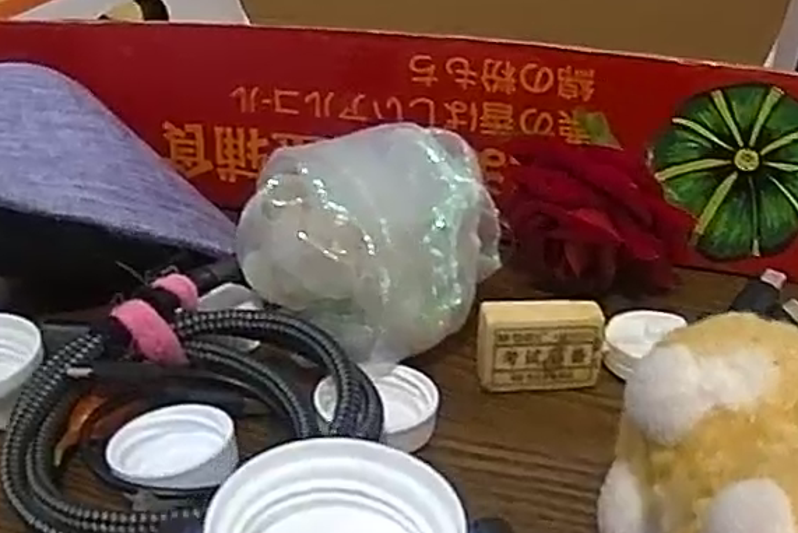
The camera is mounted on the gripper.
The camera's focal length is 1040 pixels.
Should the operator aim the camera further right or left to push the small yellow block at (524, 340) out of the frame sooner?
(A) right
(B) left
B
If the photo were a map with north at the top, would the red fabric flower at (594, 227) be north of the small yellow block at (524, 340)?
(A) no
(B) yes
B
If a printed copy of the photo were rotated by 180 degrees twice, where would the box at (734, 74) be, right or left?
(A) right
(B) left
A
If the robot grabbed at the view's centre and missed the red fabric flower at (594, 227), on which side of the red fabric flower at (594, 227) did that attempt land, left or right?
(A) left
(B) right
A
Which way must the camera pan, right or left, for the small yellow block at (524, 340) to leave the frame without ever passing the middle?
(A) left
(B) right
A
